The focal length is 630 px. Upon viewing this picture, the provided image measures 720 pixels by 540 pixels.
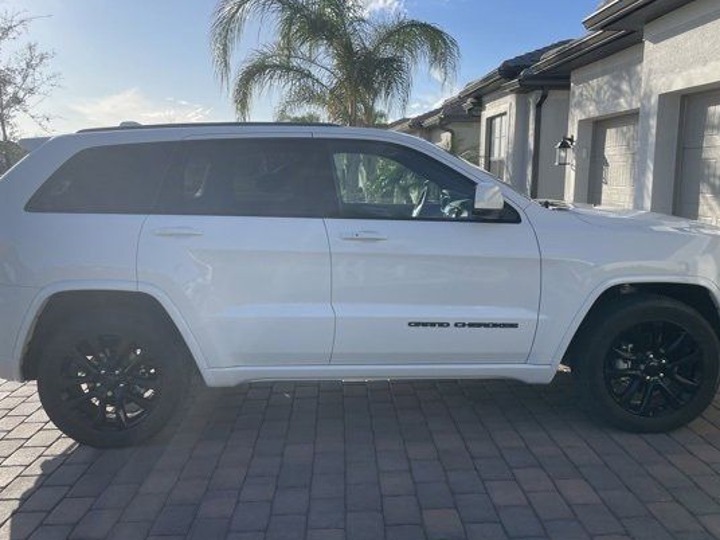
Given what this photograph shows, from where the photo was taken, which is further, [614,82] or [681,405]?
[614,82]

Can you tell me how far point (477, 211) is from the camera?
12.3ft

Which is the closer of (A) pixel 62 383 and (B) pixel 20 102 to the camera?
(A) pixel 62 383

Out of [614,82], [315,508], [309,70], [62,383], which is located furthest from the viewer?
[309,70]

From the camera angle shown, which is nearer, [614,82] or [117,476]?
[117,476]

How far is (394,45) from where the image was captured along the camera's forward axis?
11.4 metres

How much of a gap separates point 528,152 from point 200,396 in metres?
9.16

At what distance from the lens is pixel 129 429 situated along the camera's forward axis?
387 centimetres

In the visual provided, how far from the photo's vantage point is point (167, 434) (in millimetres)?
4119

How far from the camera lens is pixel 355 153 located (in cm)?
399

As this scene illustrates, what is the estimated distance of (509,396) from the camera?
4731mm

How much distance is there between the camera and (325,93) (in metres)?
11.6

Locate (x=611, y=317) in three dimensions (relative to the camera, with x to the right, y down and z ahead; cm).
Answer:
(154, 29, 386)

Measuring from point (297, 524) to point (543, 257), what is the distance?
204cm

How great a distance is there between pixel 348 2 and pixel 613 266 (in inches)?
345

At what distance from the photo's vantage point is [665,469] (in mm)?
3543

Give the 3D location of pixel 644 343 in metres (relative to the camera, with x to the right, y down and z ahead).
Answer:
(1.79, 0.46, 3.99)

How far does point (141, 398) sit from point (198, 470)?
0.59 meters

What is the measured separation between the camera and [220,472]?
3613mm

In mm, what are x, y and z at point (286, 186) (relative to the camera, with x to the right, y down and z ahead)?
(-444, -511, 3860)

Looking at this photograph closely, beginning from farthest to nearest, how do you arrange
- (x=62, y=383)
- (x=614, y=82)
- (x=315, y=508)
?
1. (x=614, y=82)
2. (x=62, y=383)
3. (x=315, y=508)

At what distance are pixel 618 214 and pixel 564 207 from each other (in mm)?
345

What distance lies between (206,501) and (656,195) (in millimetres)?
6127
